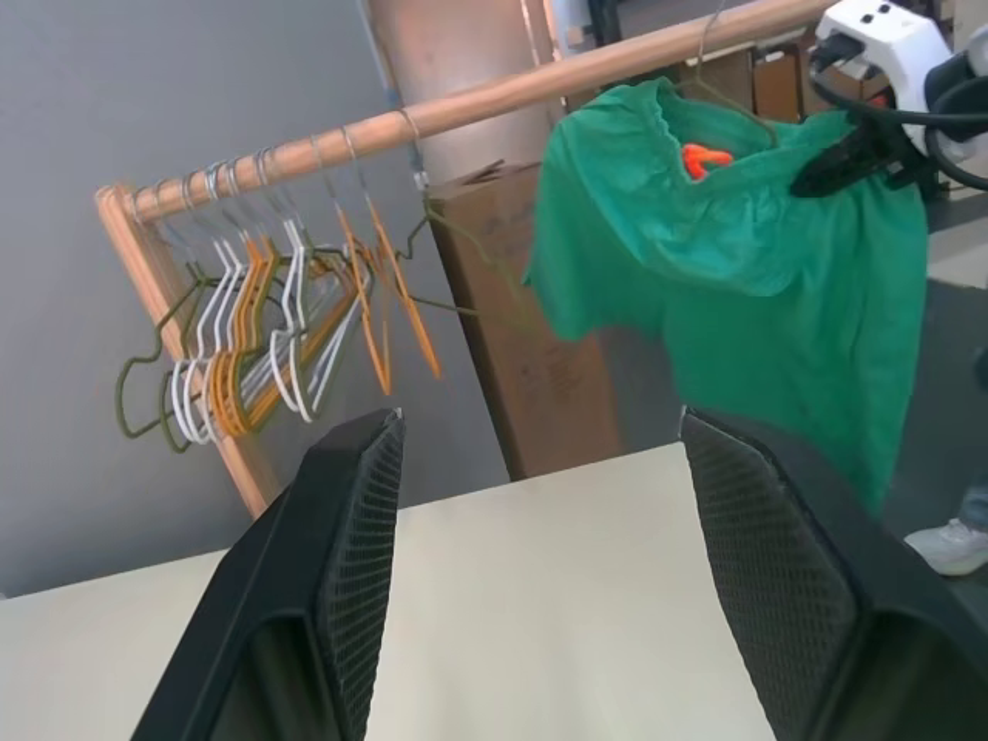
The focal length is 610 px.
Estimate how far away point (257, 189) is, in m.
0.46
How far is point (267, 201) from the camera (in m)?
0.47
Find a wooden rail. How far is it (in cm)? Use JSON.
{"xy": [465, 111], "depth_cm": 45.6}
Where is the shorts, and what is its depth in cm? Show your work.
Pixel: (743, 270)
Opposite edges: (549, 140), (920, 348)
Apparent size = √((920 - 549)² + (348 - 140)²) = 425 px
Physical size ≈ 31.7 cm
Depth = focal length · physical size / apparent size = 610 · 31.7 / 425 = 45.5 cm
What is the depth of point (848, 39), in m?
0.34
